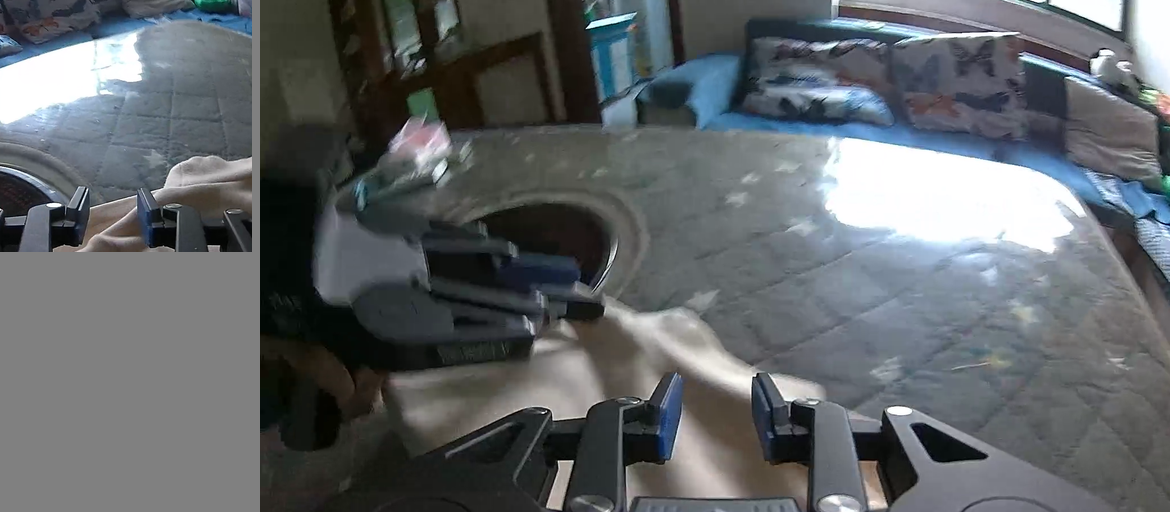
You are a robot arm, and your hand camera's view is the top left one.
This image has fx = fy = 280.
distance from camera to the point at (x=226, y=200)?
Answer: 18.2 cm
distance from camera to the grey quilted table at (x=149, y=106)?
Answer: 30.8 cm
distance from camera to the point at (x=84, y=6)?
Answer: 180.8 cm
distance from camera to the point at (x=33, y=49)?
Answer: 149.8 cm
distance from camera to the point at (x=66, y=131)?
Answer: 27.7 cm
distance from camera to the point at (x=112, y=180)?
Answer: 21.8 cm
